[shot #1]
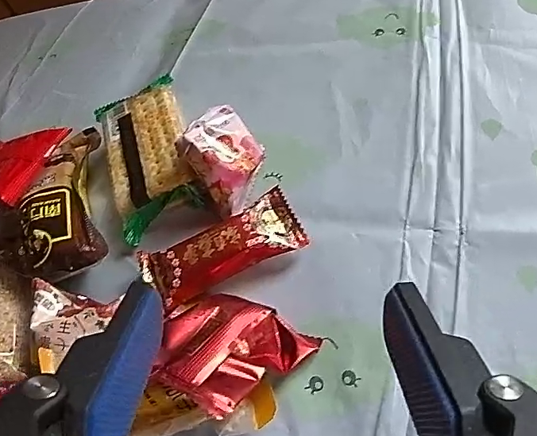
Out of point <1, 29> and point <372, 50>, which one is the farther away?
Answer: point <1, 29>
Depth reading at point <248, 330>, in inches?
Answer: 7.3
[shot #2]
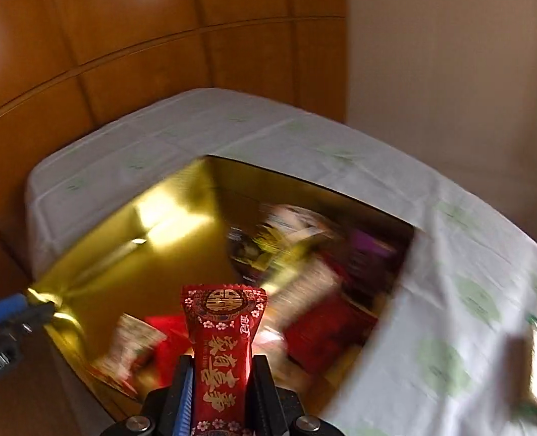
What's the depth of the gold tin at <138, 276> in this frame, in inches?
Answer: 11.8
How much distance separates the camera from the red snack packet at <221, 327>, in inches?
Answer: 4.2
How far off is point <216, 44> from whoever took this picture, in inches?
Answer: 33.7
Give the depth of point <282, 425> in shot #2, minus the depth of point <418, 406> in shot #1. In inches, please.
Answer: -0.8
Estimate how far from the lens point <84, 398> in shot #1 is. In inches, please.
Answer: 3.1
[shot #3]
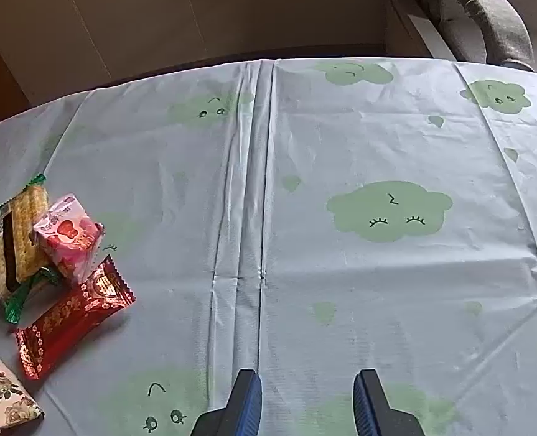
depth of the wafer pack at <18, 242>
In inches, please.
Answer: 8.8
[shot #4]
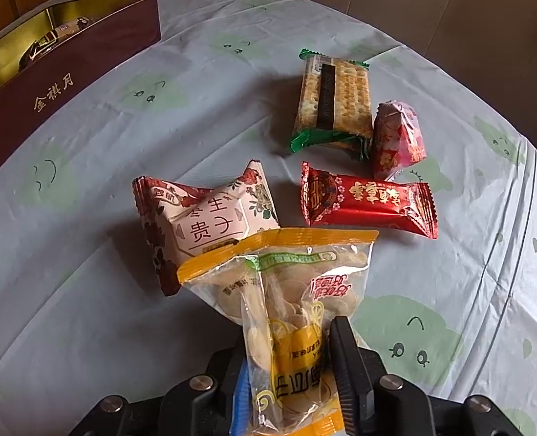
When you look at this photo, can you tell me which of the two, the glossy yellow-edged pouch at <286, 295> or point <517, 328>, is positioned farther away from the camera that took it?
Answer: point <517, 328>
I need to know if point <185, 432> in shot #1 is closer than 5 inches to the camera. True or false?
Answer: false
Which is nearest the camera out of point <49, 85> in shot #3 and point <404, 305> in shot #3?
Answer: point <404, 305> in shot #3
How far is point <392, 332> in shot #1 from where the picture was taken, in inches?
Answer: 4.4
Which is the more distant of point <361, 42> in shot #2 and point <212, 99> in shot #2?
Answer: point <361, 42> in shot #2
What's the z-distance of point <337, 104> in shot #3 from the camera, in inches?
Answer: 10.8
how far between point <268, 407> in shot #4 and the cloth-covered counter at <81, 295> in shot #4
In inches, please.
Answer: 4.0
